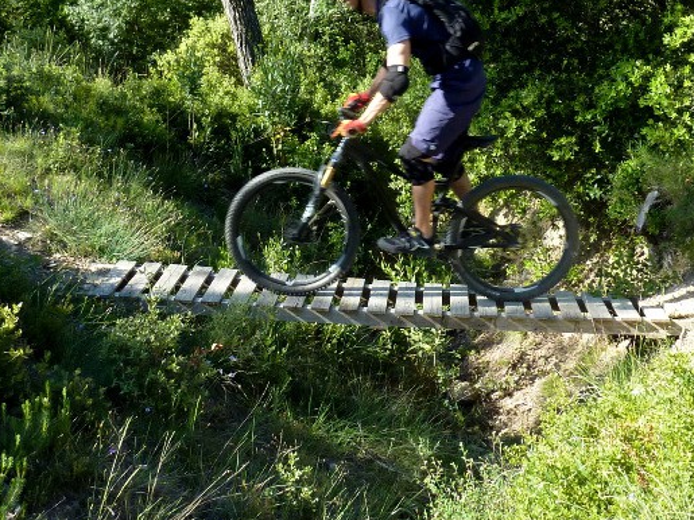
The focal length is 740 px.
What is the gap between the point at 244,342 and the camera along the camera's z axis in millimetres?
5896

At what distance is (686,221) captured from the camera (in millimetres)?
6487

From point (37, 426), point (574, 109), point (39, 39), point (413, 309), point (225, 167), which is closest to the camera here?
point (37, 426)

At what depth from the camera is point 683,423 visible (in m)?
3.51

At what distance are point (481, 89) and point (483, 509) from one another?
261 cm

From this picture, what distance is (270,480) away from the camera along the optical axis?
4772 millimetres

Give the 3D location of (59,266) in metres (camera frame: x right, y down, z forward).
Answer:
(-2.35, 0.03, 6.23)

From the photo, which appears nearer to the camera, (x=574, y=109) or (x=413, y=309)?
(x=413, y=309)

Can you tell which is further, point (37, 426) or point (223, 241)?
point (223, 241)

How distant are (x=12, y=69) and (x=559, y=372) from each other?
6394 millimetres

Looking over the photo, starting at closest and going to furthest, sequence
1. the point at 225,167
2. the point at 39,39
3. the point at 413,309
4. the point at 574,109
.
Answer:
1. the point at 413,309
2. the point at 574,109
3. the point at 225,167
4. the point at 39,39

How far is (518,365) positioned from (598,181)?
2.02m

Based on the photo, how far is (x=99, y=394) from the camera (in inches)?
184

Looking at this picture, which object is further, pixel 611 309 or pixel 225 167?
pixel 225 167

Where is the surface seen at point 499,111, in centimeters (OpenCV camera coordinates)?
(153, -151, 728)

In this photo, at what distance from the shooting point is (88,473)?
417cm

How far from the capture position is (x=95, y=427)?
450cm

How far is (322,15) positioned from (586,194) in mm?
5274

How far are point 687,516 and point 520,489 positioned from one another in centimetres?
90

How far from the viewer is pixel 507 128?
23.7 feet

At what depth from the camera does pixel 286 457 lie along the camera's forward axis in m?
5.11

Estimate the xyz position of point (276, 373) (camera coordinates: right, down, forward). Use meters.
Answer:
(-0.54, 0.86, 5.96)

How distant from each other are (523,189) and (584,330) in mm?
1280
